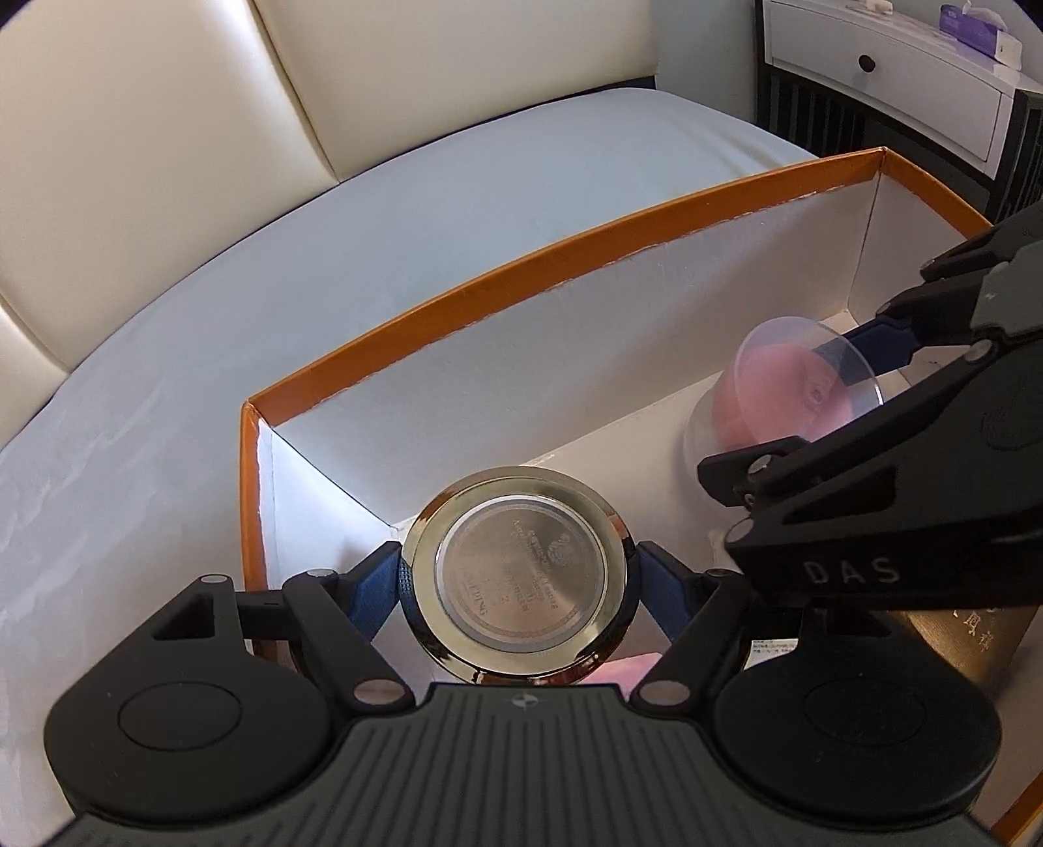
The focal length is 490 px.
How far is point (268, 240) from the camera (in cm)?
46.1
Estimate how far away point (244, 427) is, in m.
0.148
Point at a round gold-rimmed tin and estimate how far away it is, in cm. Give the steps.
Position in the image: (519, 571)
Opposite edges: (401, 575), (637, 575)
Apparent span = 637 - 401 = 236 px
Physical span ~ 6.4 cm
Depth = focal length * physical span / apparent span = 490 * 6.4 / 236 = 13.3 cm
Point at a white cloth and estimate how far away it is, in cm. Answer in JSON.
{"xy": [121, 483], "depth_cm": 31.4}
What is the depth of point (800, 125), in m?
0.723
